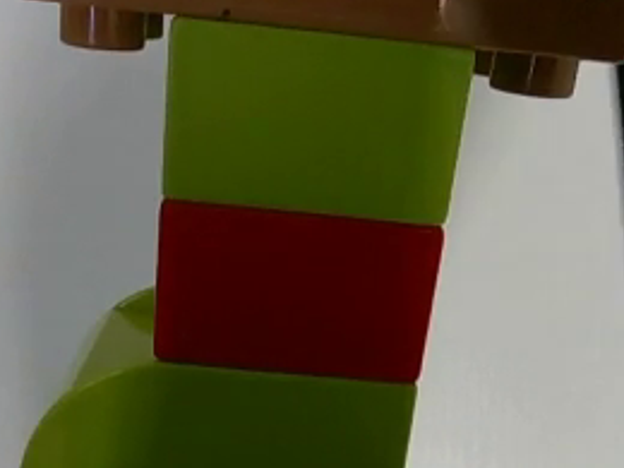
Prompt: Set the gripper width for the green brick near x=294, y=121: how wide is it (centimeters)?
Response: 1.8

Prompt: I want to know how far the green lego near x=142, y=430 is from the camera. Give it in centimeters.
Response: 11.2

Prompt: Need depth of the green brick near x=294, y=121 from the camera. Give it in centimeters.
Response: 9.9

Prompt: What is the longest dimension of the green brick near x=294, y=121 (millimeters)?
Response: 31

